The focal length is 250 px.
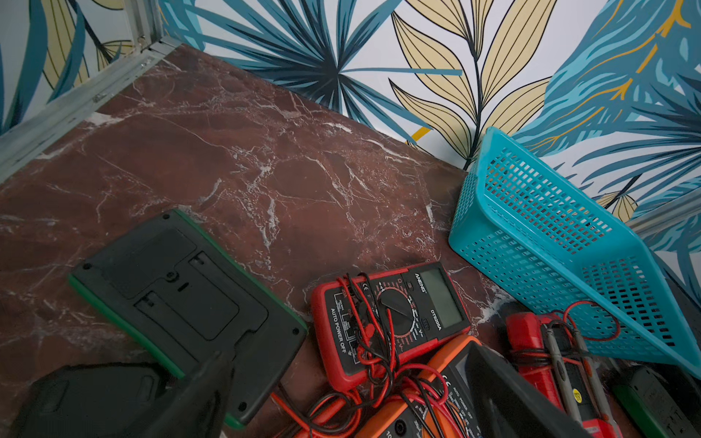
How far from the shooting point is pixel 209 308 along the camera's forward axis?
19.3 cm

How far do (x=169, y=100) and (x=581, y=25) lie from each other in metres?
0.62

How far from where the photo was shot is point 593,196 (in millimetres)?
628

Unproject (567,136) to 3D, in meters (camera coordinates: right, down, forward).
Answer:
(0.458, -0.160, 0.516)

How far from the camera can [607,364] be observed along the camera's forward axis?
0.40 metres

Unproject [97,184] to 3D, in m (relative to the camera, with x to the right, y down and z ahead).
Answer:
(-0.249, -0.031, 0.242)

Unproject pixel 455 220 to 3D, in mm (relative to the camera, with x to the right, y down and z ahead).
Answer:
(175, 5, 409)

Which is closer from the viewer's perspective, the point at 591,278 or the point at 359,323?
the point at 359,323

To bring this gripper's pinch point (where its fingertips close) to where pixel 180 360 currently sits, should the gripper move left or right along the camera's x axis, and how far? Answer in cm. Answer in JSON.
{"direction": "left", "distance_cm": 11.7}

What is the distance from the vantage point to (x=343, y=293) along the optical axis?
0.24 m

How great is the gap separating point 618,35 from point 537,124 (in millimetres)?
151

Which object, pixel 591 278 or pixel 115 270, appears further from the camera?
pixel 591 278

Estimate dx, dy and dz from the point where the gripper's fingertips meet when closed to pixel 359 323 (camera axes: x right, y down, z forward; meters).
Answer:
(0.009, 0.038, 0.124)

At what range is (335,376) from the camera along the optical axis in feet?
0.68

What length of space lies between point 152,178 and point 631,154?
87.7 cm

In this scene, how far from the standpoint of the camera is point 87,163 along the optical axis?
248mm

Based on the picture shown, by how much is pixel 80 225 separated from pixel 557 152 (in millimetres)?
787

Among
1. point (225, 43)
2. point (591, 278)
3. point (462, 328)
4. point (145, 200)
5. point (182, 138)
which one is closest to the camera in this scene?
point (145, 200)

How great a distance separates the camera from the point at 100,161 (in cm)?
25.4

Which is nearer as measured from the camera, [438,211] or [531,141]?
[438,211]

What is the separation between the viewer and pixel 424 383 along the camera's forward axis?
0.718ft

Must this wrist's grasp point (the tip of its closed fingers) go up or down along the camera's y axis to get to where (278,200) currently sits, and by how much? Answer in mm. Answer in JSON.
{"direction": "up", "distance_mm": 71}

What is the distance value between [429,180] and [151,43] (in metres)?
0.53

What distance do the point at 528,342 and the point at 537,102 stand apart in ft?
1.37

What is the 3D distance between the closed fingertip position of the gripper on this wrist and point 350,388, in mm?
141

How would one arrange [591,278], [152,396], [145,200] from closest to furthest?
[152,396] → [145,200] → [591,278]

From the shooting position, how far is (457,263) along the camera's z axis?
1.259ft
